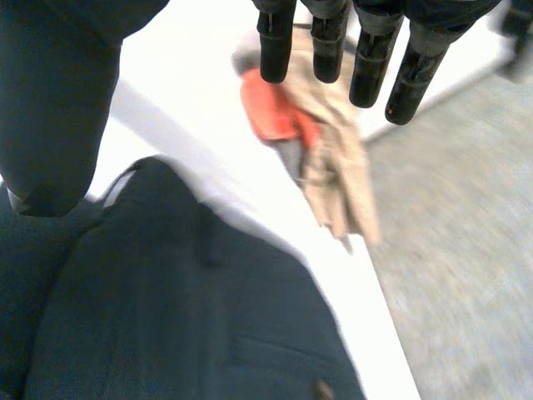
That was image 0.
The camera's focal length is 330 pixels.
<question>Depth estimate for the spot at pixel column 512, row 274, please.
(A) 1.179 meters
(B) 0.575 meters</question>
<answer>B</answer>
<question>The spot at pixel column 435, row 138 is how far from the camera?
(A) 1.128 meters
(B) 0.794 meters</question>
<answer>B</answer>
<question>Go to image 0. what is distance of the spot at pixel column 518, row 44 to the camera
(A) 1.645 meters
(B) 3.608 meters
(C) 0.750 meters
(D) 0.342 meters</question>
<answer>C</answer>
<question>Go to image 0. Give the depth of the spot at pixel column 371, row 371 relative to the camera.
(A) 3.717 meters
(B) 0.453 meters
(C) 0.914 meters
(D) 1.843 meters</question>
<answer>B</answer>
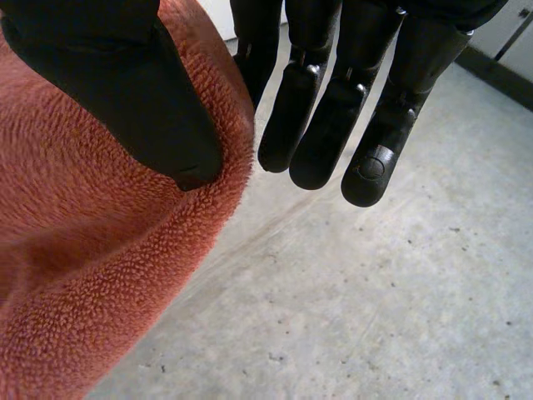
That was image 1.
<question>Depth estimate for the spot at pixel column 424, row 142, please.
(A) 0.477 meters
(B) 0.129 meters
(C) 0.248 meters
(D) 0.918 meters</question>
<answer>D</answer>
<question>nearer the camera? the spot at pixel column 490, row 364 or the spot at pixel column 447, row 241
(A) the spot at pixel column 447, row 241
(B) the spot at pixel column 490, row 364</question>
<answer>B</answer>
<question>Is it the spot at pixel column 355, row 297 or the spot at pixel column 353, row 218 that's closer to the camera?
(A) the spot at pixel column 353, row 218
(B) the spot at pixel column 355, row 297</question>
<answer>B</answer>
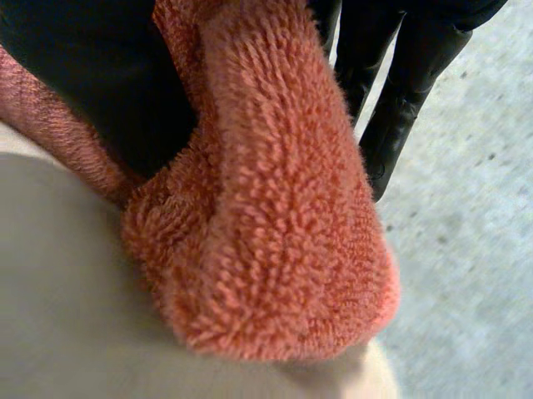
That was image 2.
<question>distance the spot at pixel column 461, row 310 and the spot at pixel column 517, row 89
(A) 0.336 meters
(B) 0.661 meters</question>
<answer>A</answer>
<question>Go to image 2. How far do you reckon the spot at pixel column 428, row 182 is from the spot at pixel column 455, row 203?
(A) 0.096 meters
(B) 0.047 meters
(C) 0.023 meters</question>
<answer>B</answer>
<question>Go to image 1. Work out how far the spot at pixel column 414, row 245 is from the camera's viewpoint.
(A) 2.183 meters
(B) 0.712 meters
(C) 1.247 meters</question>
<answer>B</answer>
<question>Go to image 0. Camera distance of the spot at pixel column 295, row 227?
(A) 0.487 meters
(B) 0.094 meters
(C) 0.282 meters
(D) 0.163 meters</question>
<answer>A</answer>
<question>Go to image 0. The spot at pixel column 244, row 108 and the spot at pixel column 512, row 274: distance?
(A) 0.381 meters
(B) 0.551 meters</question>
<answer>B</answer>
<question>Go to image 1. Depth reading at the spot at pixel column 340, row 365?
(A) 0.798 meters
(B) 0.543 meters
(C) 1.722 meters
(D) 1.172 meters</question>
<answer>B</answer>
